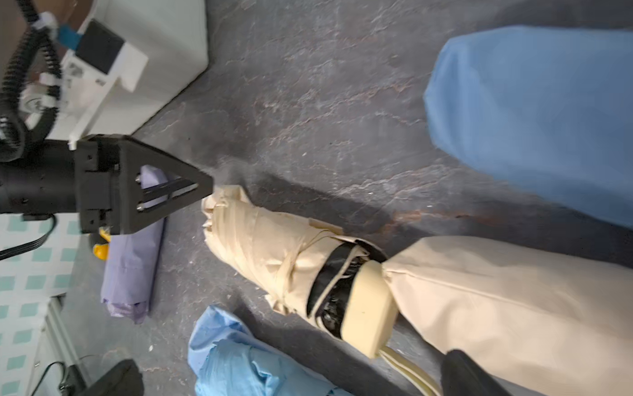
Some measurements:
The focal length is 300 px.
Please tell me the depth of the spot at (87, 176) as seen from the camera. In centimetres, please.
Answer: Looking through the camera, the spot at (87, 176) is about 20.9 centimetres away.
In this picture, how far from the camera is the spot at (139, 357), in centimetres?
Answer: In camera coordinates, the spot at (139, 357) has a depth of 38.7 centimetres.
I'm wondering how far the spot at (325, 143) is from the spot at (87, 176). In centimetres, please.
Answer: The actual distance between the spot at (87, 176) and the spot at (325, 143) is close to 19.1 centimetres.
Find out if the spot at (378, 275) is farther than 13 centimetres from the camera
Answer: yes
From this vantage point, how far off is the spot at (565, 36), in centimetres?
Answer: The spot at (565, 36) is at a depth of 15.1 centimetres.
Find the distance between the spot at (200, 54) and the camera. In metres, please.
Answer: The camera is separated from the spot at (200, 54) by 0.374 metres.
